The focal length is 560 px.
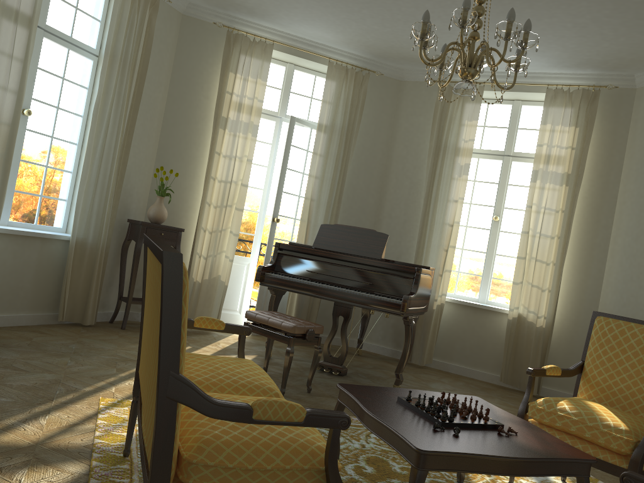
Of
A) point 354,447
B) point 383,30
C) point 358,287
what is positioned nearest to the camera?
point 354,447

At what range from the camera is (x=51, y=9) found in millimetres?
5192

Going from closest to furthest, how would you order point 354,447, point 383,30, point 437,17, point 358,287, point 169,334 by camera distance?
point 169,334 → point 354,447 → point 358,287 → point 437,17 → point 383,30

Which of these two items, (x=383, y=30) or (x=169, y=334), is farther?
(x=383, y=30)

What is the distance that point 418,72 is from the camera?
7041mm

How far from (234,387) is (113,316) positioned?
160 inches

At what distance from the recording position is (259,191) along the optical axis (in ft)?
22.9

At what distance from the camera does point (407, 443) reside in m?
2.16

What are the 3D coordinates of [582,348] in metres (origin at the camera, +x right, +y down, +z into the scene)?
(2.82, 1.16, 6.05)

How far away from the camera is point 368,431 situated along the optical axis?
377 cm

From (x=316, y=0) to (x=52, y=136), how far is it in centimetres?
292

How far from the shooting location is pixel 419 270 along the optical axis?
4.89 m

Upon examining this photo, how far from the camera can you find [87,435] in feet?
9.48

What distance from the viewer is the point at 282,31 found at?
6.55 metres

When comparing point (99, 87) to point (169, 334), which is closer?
point (169, 334)

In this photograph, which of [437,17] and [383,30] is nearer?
[437,17]

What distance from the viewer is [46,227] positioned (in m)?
5.49

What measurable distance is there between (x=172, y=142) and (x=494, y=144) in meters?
3.89

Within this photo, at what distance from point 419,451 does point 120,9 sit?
497 cm

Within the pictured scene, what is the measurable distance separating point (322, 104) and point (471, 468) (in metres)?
5.22

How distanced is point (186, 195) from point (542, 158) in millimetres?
4056

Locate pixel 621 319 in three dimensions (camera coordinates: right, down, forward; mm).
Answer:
(1826, 473, 3399)

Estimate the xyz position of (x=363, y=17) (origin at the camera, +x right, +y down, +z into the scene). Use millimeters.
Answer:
(426, -2317, 5764)
